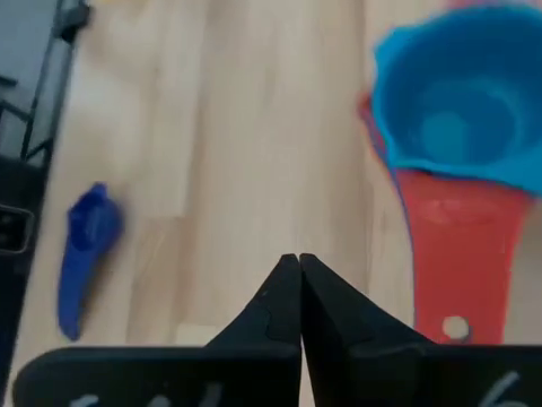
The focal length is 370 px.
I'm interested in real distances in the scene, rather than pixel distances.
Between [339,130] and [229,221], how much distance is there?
9.6 cm

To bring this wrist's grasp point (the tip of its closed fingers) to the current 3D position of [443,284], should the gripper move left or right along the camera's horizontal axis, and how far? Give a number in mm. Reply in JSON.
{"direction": "right", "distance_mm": 55}

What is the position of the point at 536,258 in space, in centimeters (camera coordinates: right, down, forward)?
(12.4, 2.5, 17.1)

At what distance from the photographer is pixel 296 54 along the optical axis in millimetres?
266

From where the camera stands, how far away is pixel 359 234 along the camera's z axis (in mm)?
213

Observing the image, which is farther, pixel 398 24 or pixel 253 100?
pixel 253 100

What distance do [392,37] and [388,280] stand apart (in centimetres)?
12.1

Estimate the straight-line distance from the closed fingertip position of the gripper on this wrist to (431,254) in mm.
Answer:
59

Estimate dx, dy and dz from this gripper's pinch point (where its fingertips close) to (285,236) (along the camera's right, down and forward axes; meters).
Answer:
(-0.001, 0.002, 0.127)

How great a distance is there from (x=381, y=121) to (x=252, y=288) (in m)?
0.136

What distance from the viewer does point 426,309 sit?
0.137m

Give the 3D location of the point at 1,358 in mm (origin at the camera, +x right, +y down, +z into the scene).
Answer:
(-262, 151, 351)

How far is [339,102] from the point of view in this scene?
0.788 feet

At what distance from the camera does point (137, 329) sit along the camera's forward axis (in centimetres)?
27.7

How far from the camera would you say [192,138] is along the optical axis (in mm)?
296

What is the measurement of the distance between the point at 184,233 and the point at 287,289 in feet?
0.684

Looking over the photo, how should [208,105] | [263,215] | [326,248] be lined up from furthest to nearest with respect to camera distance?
[208,105], [263,215], [326,248]

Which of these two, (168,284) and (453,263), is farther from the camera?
(168,284)

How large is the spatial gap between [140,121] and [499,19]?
0.926 feet

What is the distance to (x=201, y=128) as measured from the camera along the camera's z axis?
0.966 feet

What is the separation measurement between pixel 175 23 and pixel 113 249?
21.5cm

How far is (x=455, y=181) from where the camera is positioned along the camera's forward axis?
13.8 cm

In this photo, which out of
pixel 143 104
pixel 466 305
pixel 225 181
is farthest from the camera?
pixel 143 104

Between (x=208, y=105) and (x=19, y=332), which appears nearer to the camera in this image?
(x=208, y=105)

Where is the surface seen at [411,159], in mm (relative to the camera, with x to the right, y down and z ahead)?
(55, -17, 145)

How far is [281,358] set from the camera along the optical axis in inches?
1.36

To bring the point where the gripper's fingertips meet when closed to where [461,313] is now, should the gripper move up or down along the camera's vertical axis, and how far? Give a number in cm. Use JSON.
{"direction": "down", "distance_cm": 2.1}
